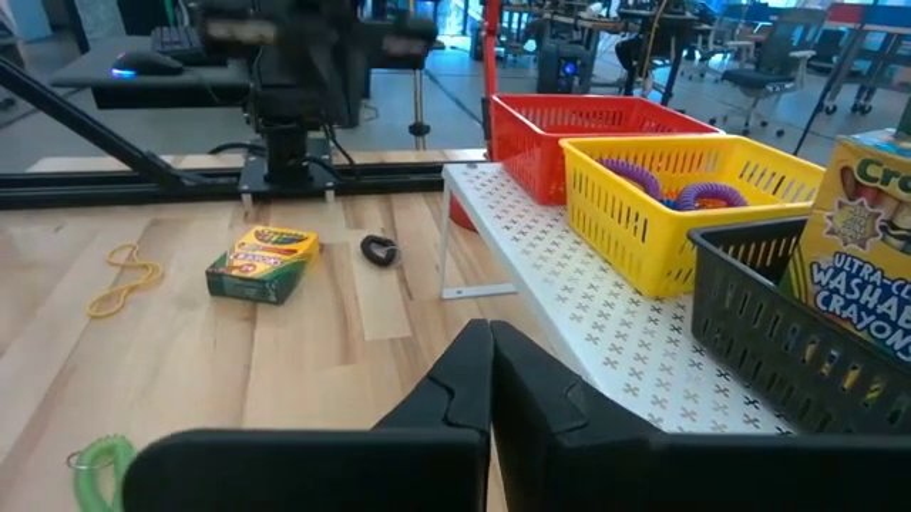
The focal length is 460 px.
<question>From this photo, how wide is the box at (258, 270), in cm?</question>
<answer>8.1 centimetres or so.</answer>
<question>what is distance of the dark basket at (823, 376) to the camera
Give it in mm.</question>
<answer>Its depth is about 157 millimetres.</answer>
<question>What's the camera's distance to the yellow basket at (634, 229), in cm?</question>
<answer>Depth: 24.1 centimetres.</answer>
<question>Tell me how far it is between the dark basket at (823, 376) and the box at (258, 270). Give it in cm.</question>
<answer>Looks like 41.9 centimetres.</answer>
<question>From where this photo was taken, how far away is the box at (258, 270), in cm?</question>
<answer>Approximately 43.6 centimetres.</answer>
